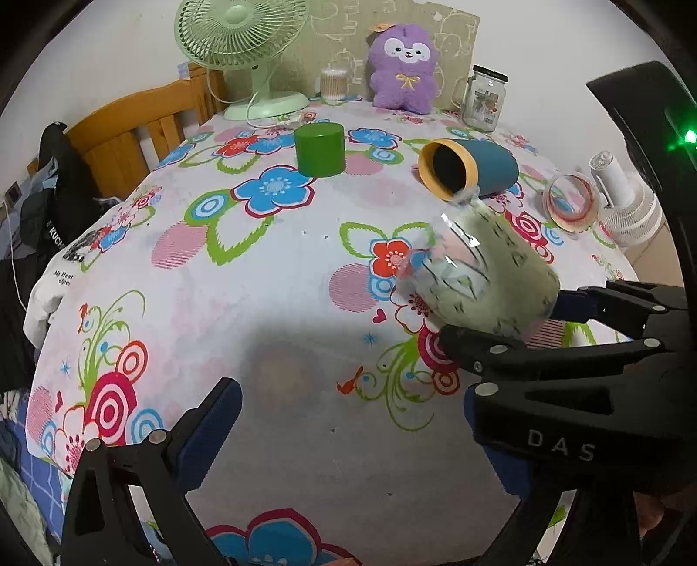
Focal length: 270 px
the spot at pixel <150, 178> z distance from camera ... 265 mm.
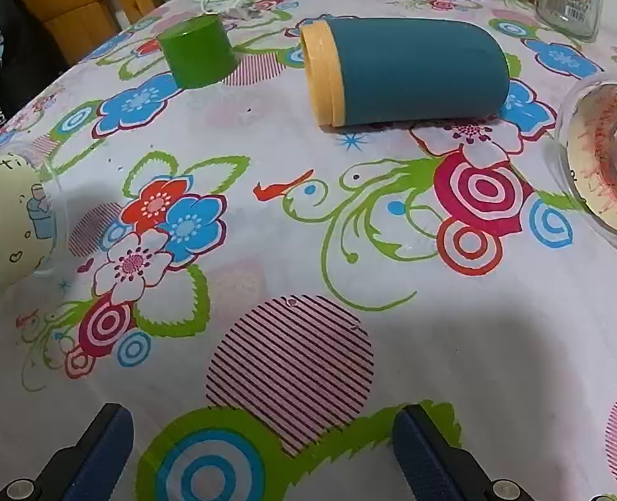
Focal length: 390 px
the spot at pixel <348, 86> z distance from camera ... 178 mm.
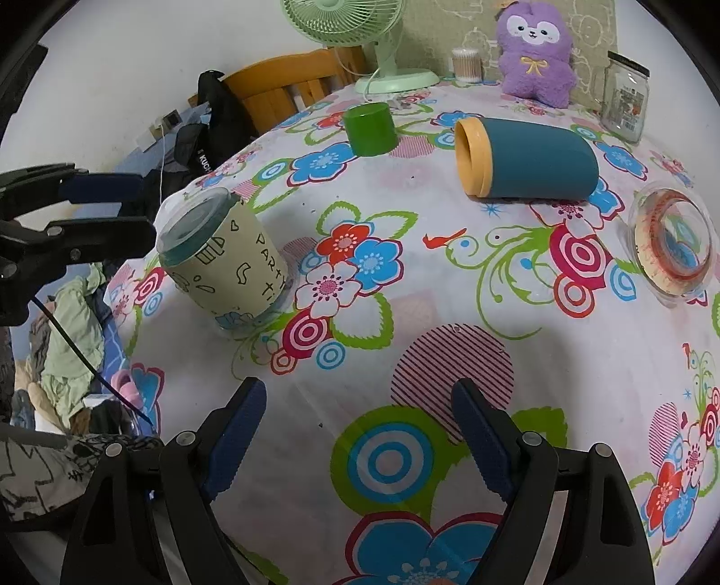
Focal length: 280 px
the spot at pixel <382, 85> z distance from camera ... 387 mm.
